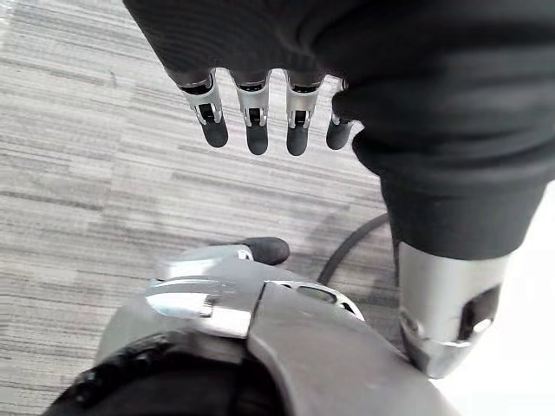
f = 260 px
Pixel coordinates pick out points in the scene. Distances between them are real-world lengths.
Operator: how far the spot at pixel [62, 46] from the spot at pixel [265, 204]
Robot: ~537 mm
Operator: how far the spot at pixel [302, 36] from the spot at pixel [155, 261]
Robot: ~559 mm
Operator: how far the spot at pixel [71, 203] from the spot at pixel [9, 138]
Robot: ~173 mm
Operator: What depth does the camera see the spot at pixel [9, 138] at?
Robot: ~509 mm
